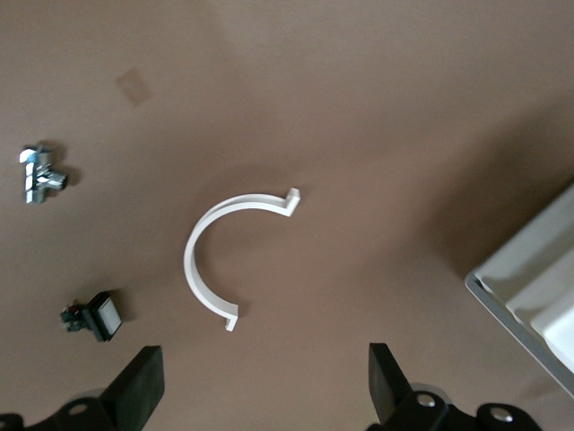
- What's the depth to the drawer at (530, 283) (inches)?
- 15.6 in
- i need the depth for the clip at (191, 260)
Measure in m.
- 0.406 m
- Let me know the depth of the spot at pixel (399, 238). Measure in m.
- 0.435 m
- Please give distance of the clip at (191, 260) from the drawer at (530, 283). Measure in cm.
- 39.2 cm
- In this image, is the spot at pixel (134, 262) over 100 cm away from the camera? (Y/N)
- N
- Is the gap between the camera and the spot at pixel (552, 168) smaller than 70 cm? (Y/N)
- Y
